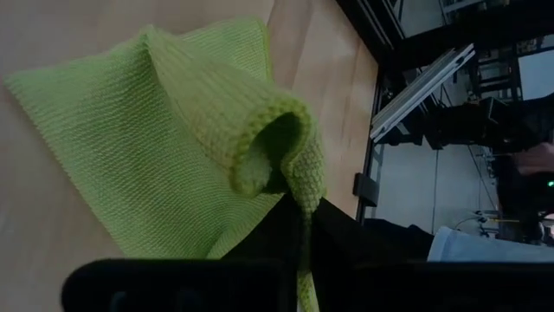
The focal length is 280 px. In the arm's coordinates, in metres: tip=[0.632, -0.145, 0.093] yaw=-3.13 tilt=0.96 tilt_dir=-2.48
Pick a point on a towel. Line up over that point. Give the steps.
Towel: pixel (156, 148)
Where the gripper would land: (187, 208)
Offset right in the image ≈ -0.023 m
Offset up in the image ≈ 0.032 m
Image right, in the arm's axes = (cos(yaw), sin(yaw)) = (cos(-3.13), sin(-3.13)) = (-1.000, -0.012)
Image up, in the arm's axes = (-sin(yaw), cos(yaw)) = (0.012, -1.000)
Move = offset right × image right + offset up × image up = -0.023 × (-1.000, -0.012) + 0.032 × (0.012, -1.000) = (0.023, -0.032) m
New position = tip + move = (0.632, -0.145) + (0.023, -0.032) = (0.655, -0.177) m
Length of the move = √(0.023² + (-0.032)²) = 0.039 m
Lined up before moving (within 0.02 m)? 0.039 ≥ 0.02, so no
